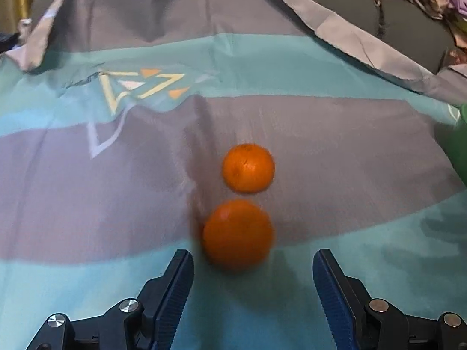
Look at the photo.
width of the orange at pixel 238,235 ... 4.2 cm
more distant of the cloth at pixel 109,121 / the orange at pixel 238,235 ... the cloth
